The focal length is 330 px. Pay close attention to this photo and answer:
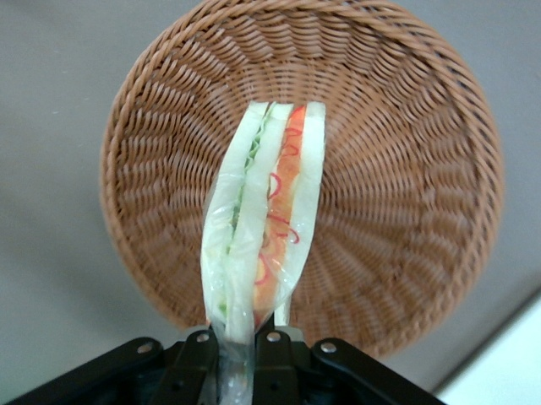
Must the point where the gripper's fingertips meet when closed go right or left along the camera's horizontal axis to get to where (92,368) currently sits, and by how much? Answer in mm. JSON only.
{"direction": "left", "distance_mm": 43}

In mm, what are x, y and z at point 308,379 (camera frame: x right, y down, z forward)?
(12, 56, 106)

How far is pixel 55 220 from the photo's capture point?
338 millimetres

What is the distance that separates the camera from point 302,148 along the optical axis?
0.163 m

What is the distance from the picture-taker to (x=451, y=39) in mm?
244

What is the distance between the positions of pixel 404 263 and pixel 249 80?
19.8 cm

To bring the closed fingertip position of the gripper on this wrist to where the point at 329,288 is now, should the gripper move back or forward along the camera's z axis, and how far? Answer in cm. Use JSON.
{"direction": "forward", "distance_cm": 13.7}

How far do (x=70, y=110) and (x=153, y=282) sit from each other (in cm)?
17.8

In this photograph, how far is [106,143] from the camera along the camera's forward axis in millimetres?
247

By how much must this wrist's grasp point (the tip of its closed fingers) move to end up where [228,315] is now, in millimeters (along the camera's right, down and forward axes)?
(-6, -9, -32)

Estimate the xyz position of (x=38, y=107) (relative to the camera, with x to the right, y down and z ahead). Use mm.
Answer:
(-220, -94, 306)

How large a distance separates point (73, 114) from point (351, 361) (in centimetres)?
32.1

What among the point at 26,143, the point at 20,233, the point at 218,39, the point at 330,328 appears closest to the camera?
the point at 218,39

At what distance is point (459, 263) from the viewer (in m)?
0.235

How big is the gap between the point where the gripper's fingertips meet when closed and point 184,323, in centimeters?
14.5

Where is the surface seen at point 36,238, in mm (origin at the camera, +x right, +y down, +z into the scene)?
(-252, 34, 347)

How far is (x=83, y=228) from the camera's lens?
1.101 feet

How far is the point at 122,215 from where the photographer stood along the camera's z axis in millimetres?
270

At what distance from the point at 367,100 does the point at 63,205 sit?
12.09 inches

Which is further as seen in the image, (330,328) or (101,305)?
(101,305)

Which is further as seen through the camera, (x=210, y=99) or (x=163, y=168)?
(x=163, y=168)

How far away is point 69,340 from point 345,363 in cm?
39.5

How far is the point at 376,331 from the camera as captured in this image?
26.9cm

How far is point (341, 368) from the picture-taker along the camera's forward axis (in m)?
0.099

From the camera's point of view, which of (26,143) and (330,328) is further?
(26,143)

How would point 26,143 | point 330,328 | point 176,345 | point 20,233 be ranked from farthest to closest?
point 20,233, point 26,143, point 330,328, point 176,345

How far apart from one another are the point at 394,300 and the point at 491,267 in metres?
0.097
